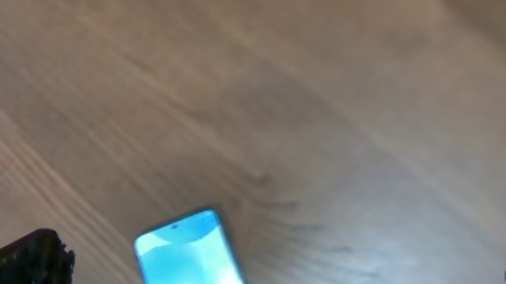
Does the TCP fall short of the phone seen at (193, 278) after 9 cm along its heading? yep
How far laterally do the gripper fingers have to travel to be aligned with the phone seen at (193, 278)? left 8.4 cm
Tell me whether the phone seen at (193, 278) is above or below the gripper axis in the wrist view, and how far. down 23.8 cm
